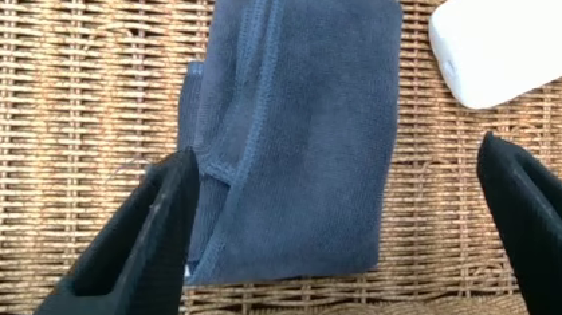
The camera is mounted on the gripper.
How far into the scene is the spot at pixel <411, 232>, counting from the camera? Tell me briefly. -> Close to 0.231 m.
How far into the scene is the spot at pixel <337, 156>, counting from the camera? Tell me briefly. -> Close to 0.187 m.
How far into the scene is the spot at pixel <557, 256>, counting from the camera? Tell me briefly. -> Close to 0.085 m.
How far into the scene is the spot at pixel <433, 16>, counting from the camera? Tell me briefly. -> Close to 0.222 m.
How far into the scene is the spot at pixel <539, 176>, counting from the camera? Tell me briefly. -> Close to 0.101 m.
How far into the scene is the spot at pixel <353, 232>, counting from the camera? Tell me briefly. -> Close to 0.188 m.
what is distance of the spot at pixel <70, 11> to the camera
Answer in a sentence. -> Its depth is about 0.207 m.
Based on this photo, what's the distance between the spot at pixel <433, 16> and the spot at pixel <411, 232>? Answer in a sentence. -> The distance is about 0.114 m.
